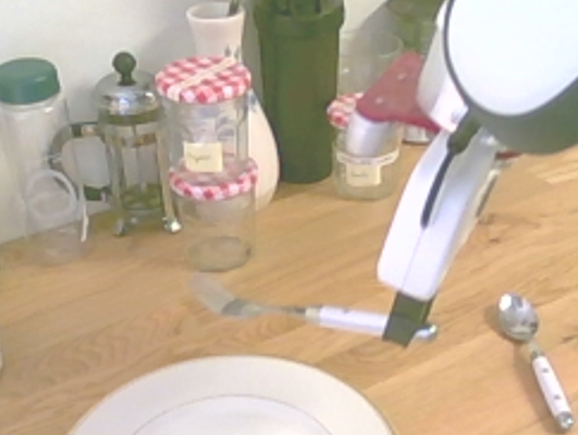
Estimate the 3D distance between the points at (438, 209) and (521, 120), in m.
0.113
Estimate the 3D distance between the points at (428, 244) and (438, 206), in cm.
2.1
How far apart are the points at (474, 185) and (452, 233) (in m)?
0.029
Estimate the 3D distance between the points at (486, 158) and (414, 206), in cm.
6.0
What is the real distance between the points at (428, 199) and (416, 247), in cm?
3.2
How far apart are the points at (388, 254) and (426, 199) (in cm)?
4.3
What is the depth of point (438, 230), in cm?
48.5
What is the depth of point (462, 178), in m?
0.491
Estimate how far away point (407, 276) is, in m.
0.502
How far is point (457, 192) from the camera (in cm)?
48.3
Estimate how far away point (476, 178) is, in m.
0.496
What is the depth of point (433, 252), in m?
0.491
